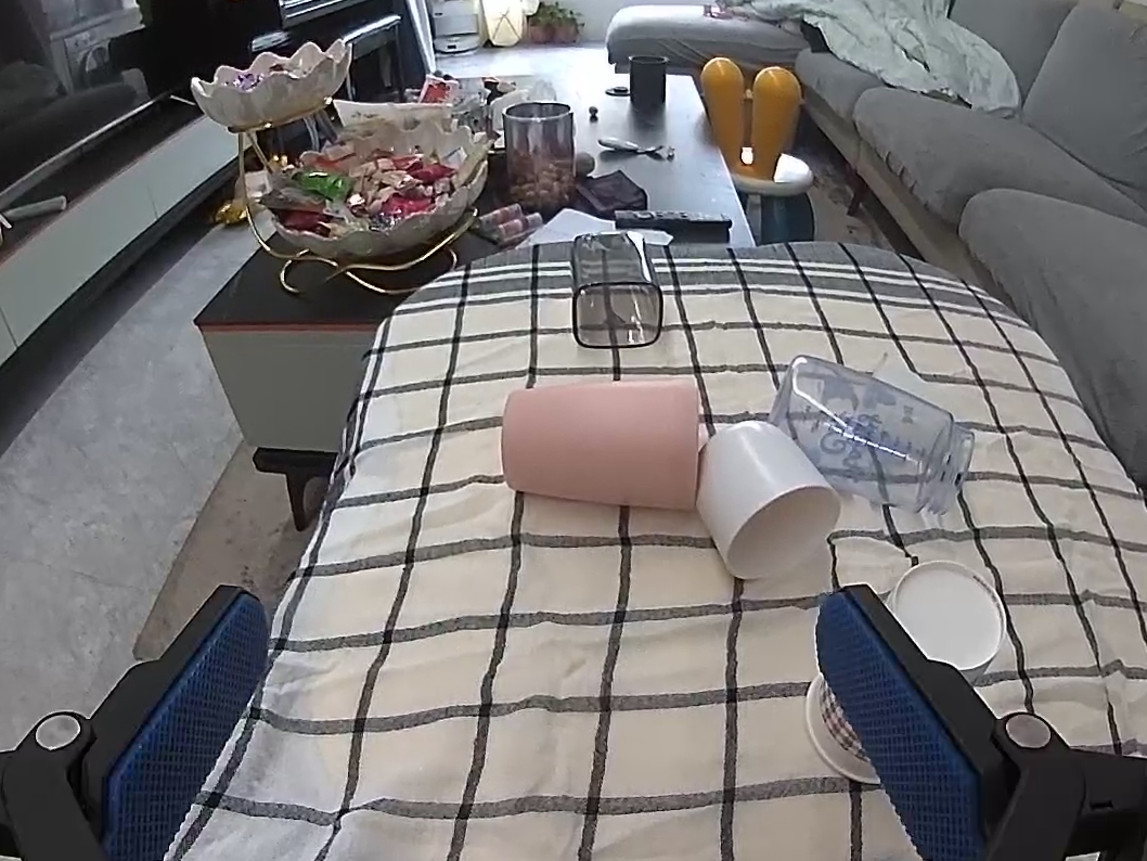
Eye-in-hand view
Packing a shelf left to right in the order shown in the photo, does the white paper cup at pixel (x=769, y=510) go in after or before the pink cup at pixel (x=589, y=441)?
After
If the photo is flipped horizontally, on which side of the white paper cup at pixel (x=769, y=510) would the pink cup at pixel (x=589, y=441) appear: right or left?
Right
